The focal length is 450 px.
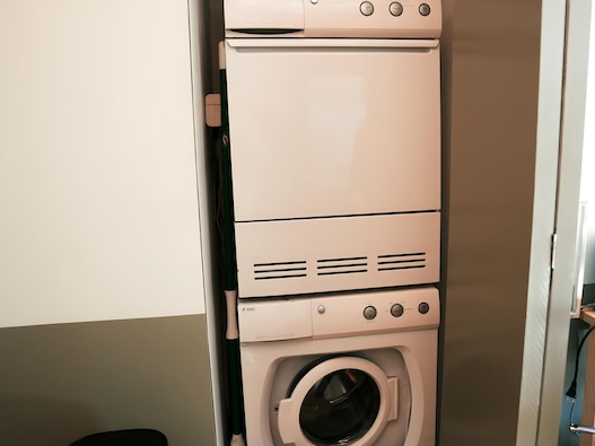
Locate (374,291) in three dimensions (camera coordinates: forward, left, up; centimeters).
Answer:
(156, -27, -24)

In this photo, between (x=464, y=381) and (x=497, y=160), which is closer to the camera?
(x=497, y=160)

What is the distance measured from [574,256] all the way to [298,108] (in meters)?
0.86

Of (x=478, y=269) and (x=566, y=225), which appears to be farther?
(x=478, y=269)

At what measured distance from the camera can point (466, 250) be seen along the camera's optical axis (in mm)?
1366

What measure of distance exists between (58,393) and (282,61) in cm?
114

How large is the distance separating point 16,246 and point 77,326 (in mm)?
260

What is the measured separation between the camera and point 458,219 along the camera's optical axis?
1.42 metres

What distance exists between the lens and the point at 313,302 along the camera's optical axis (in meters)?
1.48

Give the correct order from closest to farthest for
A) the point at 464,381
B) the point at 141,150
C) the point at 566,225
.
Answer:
the point at 566,225
the point at 141,150
the point at 464,381

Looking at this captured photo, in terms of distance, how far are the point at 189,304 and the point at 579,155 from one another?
1.05m

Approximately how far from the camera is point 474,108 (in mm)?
1281

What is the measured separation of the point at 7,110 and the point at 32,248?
0.35 m

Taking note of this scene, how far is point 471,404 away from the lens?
1377 mm

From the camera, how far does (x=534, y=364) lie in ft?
3.53

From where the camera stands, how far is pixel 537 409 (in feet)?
3.59

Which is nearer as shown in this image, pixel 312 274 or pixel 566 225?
pixel 566 225

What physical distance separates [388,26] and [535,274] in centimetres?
85

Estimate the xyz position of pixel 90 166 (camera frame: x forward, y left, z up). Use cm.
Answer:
(121, 53, 15)

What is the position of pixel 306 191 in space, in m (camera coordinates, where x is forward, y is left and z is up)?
(1.44, -0.03, 0.10)

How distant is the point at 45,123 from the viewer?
1179 mm

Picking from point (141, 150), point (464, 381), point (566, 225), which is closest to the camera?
point (566, 225)

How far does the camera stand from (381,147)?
1.45 meters
